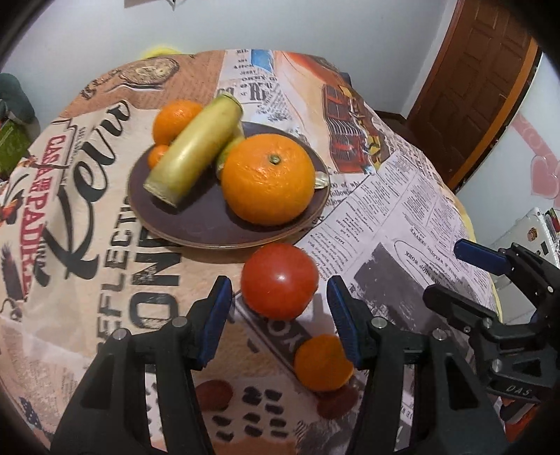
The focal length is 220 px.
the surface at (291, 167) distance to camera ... 5.2in.
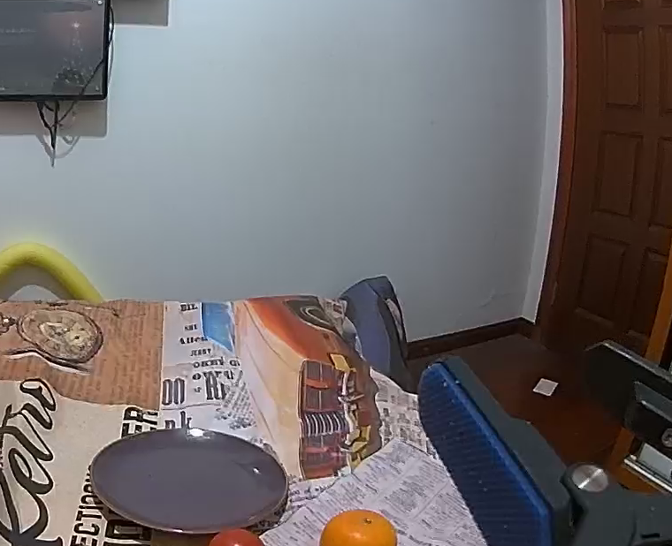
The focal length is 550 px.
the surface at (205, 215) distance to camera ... 62.6in.
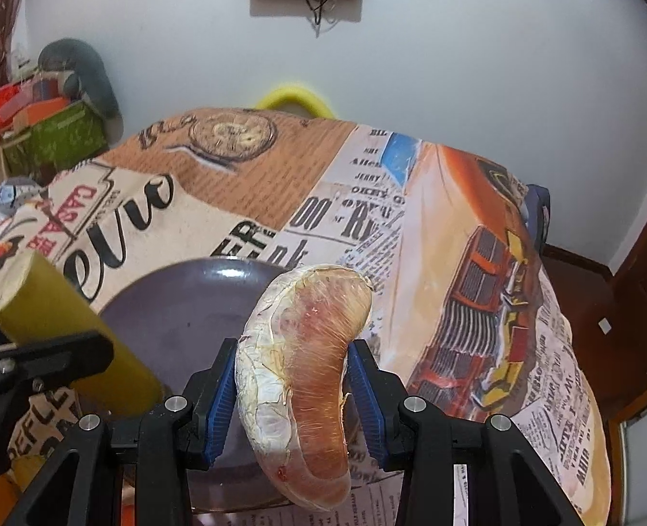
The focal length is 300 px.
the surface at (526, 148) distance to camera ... 39.9in.
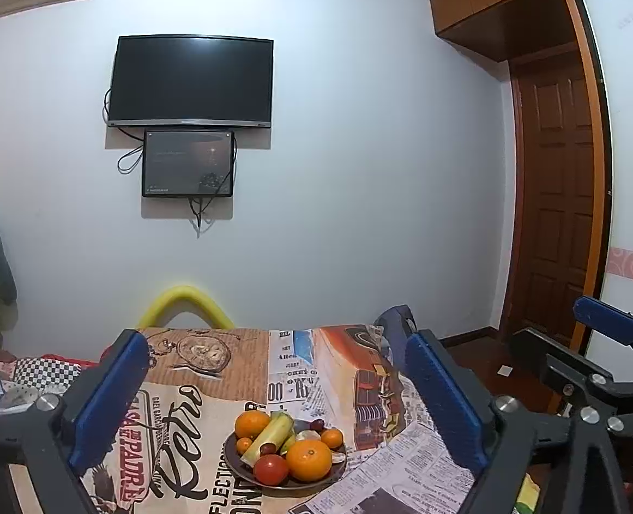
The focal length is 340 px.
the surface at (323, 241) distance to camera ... 65.0in.
